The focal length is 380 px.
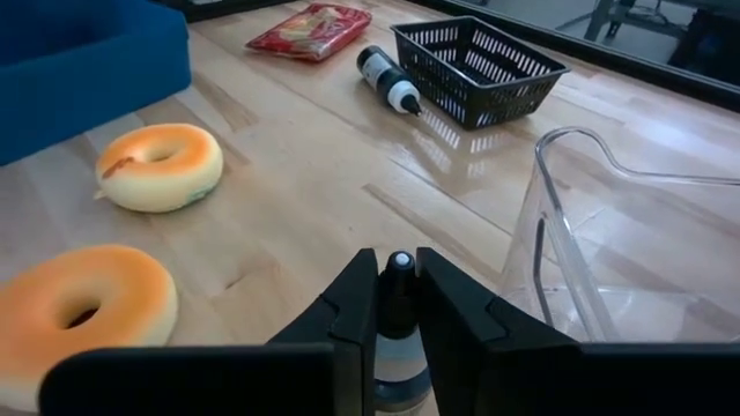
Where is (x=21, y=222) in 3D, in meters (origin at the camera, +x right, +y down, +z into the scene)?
(-0.231, 0.010, 0.248)

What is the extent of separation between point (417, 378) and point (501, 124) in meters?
0.31

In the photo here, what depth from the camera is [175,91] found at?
37.8 centimetres

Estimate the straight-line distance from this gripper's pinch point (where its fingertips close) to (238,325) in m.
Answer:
0.14

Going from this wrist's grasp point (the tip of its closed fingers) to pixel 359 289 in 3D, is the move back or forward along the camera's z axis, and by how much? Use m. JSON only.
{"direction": "back", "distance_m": 0.031}

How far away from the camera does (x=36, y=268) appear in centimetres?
18.9

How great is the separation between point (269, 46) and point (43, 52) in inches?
9.64

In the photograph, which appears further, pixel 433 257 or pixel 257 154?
pixel 257 154

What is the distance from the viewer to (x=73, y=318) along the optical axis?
0.18m

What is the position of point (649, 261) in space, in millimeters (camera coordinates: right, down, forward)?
(193, 38, 256)

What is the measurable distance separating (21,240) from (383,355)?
261 mm

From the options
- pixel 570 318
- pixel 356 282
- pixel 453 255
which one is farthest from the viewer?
pixel 453 255

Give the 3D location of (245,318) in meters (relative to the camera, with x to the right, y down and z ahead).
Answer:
(-0.069, 0.062, 0.210)

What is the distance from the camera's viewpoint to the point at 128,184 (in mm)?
243

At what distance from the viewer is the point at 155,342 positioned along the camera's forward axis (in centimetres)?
17.9

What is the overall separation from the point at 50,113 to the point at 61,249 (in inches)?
5.12

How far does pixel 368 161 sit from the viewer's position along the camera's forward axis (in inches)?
12.50

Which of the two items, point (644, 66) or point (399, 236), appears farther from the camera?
point (644, 66)

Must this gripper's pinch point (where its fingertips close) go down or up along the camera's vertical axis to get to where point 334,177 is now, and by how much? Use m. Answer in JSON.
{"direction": "up", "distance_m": 0.042}

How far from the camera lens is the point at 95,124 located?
12.91 inches

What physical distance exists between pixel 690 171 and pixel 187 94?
483 millimetres

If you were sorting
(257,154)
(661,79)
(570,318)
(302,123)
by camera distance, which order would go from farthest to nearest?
(661,79) > (302,123) > (257,154) > (570,318)

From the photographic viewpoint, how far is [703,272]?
0.25m

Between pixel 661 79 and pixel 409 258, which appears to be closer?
pixel 409 258

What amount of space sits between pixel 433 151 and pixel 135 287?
242 millimetres

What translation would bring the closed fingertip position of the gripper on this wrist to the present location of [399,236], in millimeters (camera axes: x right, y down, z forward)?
(11, 2, 151)

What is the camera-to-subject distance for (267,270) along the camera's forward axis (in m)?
0.23
